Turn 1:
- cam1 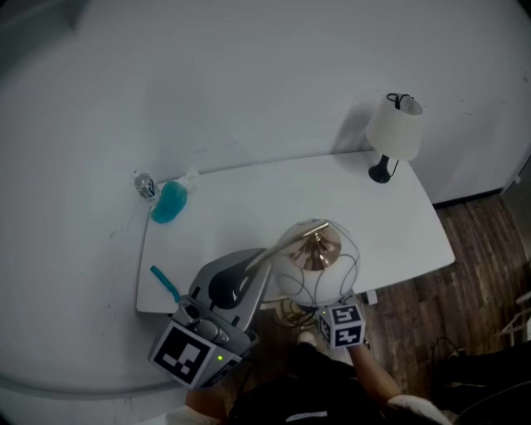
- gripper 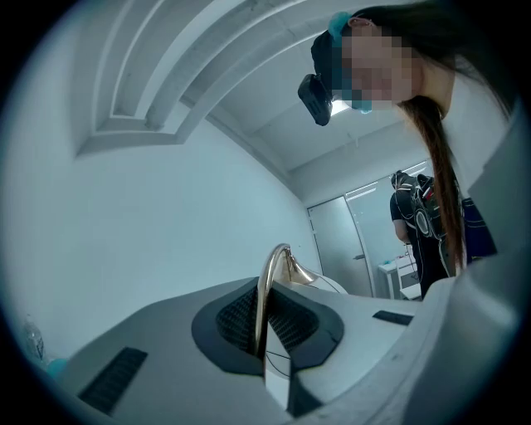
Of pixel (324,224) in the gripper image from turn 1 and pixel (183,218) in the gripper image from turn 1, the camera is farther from pixel (324,224) in the gripper image from turn 1.
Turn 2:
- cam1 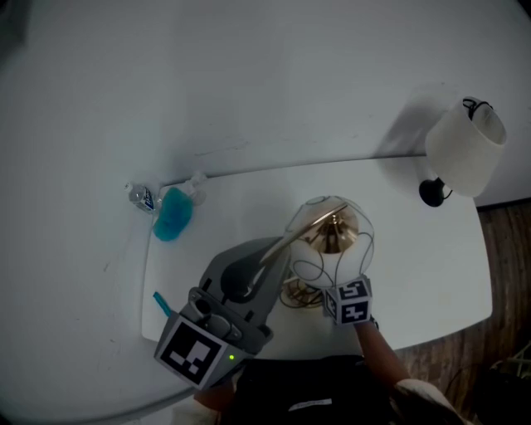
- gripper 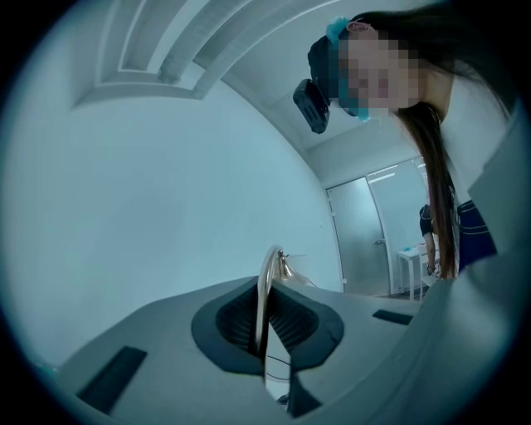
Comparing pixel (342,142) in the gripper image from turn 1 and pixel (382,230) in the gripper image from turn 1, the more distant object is pixel (342,142) in the gripper image from turn 1.
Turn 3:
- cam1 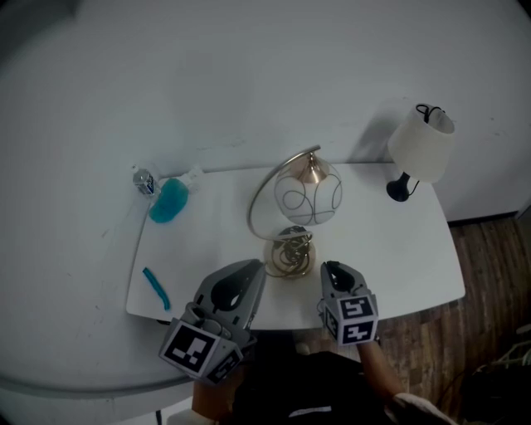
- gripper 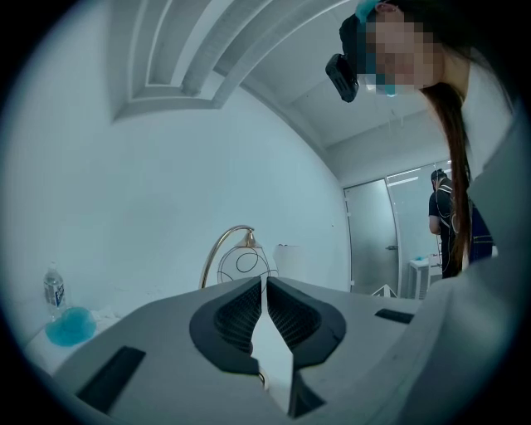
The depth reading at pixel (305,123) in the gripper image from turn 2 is seven feet.
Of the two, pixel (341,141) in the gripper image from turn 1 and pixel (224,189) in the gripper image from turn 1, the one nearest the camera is pixel (224,189) in the gripper image from turn 1.
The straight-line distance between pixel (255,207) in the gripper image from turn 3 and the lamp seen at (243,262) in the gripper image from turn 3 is two feet.
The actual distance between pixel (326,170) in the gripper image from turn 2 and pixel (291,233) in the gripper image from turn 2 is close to seven feet.
